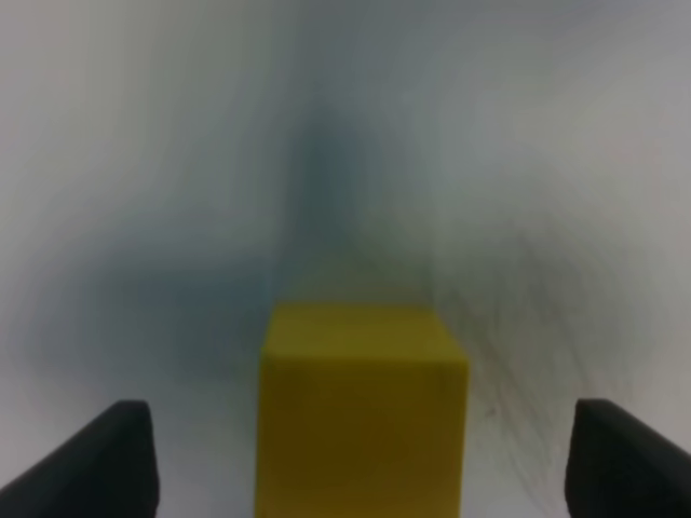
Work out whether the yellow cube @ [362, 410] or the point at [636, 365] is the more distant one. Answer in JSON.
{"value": "point at [636, 365]"}

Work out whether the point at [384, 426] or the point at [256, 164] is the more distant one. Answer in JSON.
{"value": "point at [256, 164]"}

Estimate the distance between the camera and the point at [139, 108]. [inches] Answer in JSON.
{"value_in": 6.6}

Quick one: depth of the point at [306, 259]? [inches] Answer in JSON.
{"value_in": 6.8}

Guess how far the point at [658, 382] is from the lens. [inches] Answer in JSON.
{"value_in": 7.2}

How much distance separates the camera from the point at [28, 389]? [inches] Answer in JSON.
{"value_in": 7.0}

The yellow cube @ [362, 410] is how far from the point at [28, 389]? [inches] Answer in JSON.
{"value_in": 3.9}

